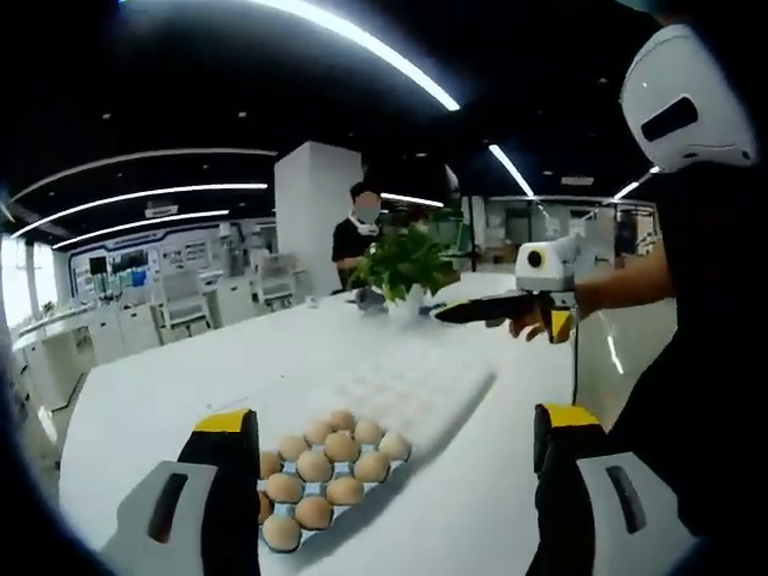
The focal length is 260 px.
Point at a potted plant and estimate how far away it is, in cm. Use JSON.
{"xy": [403, 264], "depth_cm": 82.6}
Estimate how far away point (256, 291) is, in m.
2.569
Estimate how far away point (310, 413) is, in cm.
41.7
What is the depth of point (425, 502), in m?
0.227
